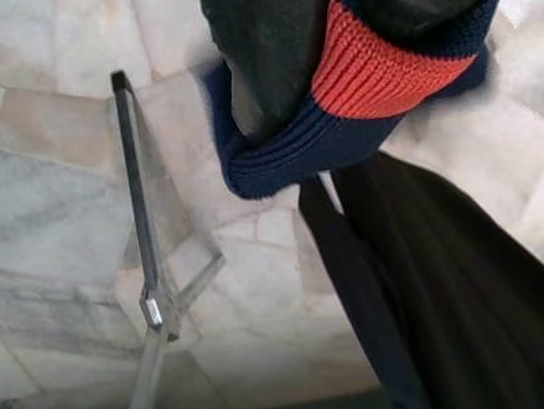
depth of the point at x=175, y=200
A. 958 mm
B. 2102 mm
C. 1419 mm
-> A.
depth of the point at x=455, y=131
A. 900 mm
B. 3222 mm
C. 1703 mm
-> A.
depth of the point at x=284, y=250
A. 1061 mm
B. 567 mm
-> A.
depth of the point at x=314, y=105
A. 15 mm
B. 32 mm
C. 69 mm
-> C.
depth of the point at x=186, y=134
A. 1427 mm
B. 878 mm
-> B.
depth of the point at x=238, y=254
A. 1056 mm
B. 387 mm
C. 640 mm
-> A.
